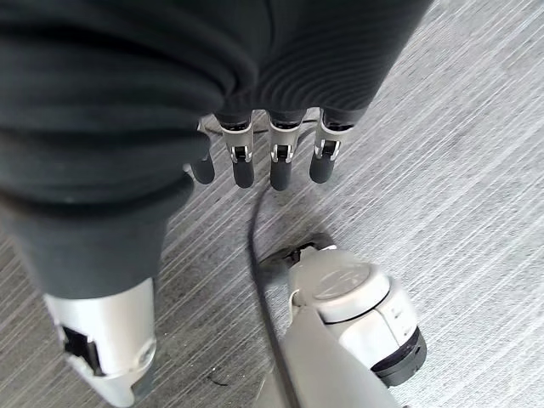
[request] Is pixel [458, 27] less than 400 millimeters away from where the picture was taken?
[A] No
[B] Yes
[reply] A
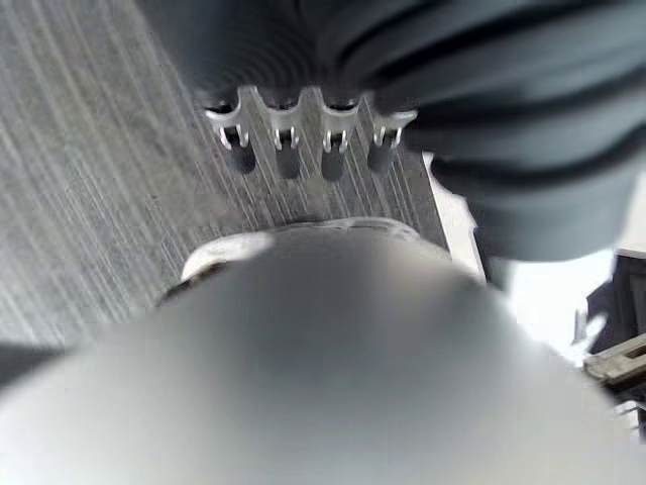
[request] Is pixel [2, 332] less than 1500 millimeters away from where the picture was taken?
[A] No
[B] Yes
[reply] B
